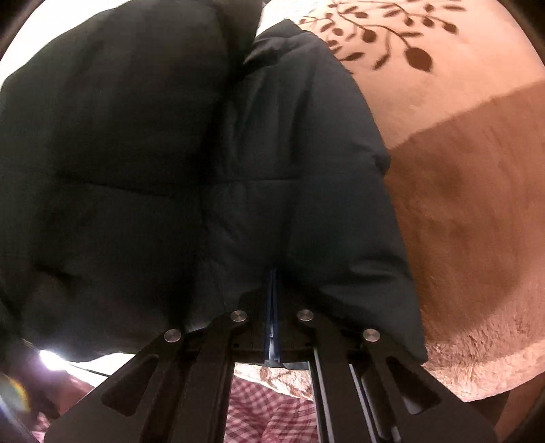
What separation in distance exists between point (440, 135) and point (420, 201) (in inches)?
1.59

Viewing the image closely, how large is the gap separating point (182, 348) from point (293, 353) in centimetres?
4.0

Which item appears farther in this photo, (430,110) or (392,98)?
(392,98)

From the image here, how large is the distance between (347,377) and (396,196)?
91mm

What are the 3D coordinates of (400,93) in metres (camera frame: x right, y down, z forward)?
(0.085, -0.085, 0.098)

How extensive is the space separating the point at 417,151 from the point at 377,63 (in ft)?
0.295

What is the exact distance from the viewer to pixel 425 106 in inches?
3.32

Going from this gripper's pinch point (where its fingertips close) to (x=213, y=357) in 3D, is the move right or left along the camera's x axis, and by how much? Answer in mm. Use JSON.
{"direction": "left", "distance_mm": 19}

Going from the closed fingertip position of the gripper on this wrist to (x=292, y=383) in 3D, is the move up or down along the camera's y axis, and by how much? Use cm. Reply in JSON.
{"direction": "down", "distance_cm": 8.0}

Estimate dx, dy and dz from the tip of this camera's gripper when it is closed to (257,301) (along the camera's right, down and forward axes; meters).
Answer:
(-0.007, -0.003, -0.043)

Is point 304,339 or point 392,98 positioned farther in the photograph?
point 392,98

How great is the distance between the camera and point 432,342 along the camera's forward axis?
67 mm

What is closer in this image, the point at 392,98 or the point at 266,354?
the point at 266,354

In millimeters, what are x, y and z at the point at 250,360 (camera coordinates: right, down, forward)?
(-7, 51, 66)

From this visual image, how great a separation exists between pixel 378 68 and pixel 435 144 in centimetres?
8.4

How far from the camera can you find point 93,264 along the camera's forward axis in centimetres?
8.5

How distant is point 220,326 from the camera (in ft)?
0.228

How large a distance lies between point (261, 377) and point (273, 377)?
16mm

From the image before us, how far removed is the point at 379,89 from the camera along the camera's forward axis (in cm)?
11.1

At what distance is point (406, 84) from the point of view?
0.310ft

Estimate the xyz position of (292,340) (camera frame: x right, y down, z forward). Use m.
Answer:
(0.008, 0.043, 0.069)

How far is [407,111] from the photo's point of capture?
0.094m

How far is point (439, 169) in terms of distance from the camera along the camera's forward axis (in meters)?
0.079

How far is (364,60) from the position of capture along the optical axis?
0.125m

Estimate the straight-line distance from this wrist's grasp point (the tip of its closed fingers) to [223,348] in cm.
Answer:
7.1

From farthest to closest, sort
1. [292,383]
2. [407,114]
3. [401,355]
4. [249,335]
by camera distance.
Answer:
[292,383]
[407,114]
[249,335]
[401,355]

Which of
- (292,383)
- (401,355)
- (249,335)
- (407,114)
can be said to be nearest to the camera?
(401,355)
